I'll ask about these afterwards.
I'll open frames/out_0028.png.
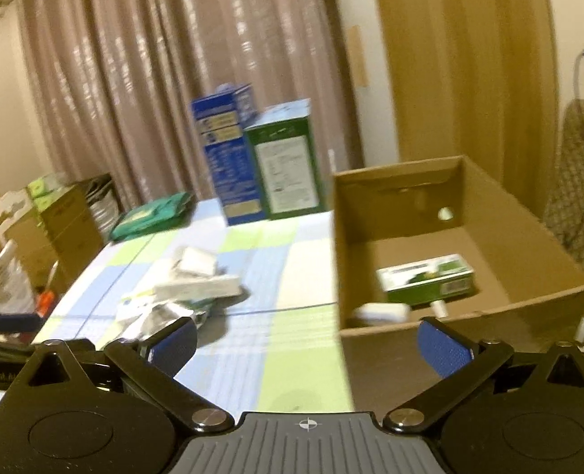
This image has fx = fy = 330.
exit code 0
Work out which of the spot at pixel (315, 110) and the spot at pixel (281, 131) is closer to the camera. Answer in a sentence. Between the spot at pixel (315, 110) and the spot at pixel (281, 131), the one that comes first in depth is the spot at pixel (281, 131).
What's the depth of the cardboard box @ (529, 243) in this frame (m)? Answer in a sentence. The estimated depth of the cardboard box @ (529, 243) from the camera is 0.292 m.
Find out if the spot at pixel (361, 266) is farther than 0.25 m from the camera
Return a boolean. True
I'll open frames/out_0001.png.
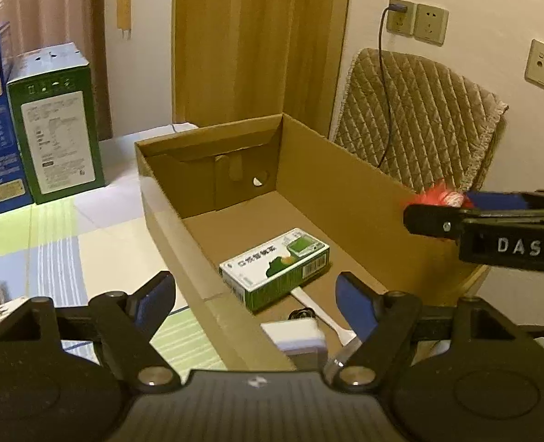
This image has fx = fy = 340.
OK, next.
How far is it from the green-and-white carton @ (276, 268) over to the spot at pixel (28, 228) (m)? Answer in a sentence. A string stretched from the green-and-white carton @ (276, 268) to the spot at pixel (28, 228) would measure 0.358 m.
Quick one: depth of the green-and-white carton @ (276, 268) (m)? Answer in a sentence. The green-and-white carton @ (276, 268) sits 0.356 m from the camera.
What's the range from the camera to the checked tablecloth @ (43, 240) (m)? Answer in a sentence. Judging by eye, the checked tablecloth @ (43, 240) is 0.393 m from the camera.
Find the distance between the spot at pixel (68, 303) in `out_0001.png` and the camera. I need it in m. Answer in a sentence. The estimated depth of the spot at pixel (68, 303) in `out_0001.png` from the camera is 0.327 m.
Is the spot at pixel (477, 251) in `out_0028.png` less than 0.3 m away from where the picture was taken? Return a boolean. False
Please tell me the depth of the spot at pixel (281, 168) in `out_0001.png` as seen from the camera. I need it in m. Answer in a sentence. The camera depth at the spot at pixel (281, 168) in `out_0001.png` is 0.505 m.
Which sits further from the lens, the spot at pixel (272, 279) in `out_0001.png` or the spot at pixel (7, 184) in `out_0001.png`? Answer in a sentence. Of the spot at pixel (7, 184) in `out_0001.png` and the spot at pixel (272, 279) in `out_0001.png`, the more distant from the viewpoint is the spot at pixel (7, 184) in `out_0001.png`.
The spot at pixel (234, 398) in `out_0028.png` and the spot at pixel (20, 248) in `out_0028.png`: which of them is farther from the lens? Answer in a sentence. Of the spot at pixel (234, 398) in `out_0028.png` and the spot at pixel (20, 248) in `out_0028.png`, the more remote from the camera is the spot at pixel (20, 248) in `out_0028.png`.
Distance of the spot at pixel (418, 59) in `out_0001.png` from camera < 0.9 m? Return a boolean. True
